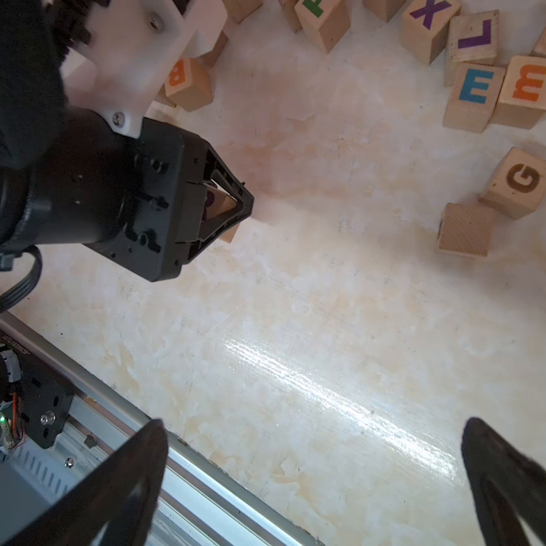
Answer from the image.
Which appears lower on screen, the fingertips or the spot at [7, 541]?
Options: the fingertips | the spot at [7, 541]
the spot at [7, 541]
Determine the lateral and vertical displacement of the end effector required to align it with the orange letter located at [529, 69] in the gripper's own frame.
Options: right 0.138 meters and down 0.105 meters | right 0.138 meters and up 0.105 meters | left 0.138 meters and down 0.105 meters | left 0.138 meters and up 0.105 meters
right 0.138 meters and up 0.105 meters
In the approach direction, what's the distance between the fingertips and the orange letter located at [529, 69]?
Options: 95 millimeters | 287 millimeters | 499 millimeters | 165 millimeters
165 millimeters
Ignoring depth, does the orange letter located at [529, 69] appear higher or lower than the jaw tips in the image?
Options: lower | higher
higher
